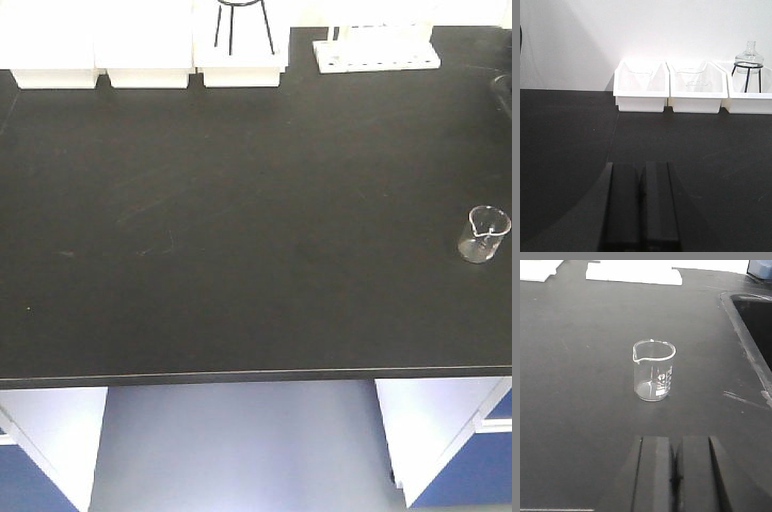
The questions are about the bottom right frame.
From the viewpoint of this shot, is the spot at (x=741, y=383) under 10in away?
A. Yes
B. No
B
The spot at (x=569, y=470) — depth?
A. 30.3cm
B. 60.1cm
A
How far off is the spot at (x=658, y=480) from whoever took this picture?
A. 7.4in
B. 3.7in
B
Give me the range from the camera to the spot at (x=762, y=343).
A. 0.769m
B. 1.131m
A
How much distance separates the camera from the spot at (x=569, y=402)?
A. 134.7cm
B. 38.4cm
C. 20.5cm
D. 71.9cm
B
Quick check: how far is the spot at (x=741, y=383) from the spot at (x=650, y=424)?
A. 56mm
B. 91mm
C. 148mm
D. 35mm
C
